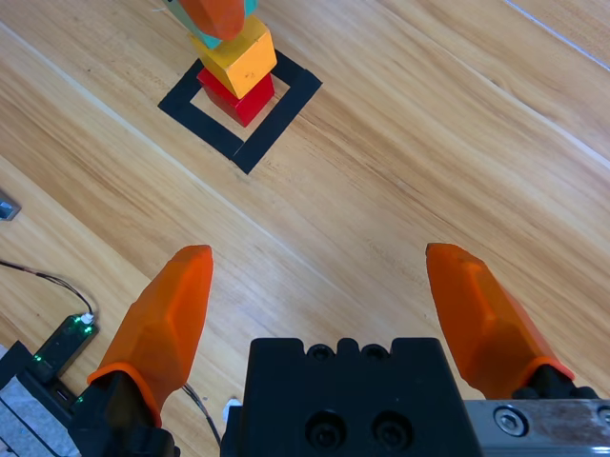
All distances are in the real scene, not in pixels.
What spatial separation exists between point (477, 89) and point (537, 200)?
106 mm

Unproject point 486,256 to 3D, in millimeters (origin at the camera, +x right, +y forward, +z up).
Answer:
(148, 302, -16)

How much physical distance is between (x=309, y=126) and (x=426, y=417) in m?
0.280

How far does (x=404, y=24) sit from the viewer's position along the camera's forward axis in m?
0.321

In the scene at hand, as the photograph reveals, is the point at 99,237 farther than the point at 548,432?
Yes

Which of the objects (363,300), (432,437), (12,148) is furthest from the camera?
(12,148)

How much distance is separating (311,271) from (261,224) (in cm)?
5.7

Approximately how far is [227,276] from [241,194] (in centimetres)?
6.9

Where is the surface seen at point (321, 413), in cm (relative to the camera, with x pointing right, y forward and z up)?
(0.3, 7.0, -3.3)

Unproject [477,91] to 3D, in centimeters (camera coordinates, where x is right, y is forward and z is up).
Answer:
(14.6, 31.3, 12.2)

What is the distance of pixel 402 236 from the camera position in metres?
0.306

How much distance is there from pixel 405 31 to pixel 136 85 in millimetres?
239

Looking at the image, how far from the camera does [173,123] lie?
12.67 inches

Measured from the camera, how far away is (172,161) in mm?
319

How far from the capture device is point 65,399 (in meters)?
0.296

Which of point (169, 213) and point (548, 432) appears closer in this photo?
point (548, 432)

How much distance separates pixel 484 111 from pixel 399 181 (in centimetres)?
9.3

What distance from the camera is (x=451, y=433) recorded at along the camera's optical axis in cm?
6.5

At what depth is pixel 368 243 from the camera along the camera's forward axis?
30.7 centimetres

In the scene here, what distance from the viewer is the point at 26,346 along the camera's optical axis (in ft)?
1.015

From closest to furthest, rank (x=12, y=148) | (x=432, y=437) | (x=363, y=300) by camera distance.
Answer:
1. (x=432, y=437)
2. (x=363, y=300)
3. (x=12, y=148)

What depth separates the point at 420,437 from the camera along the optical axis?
0.065 meters
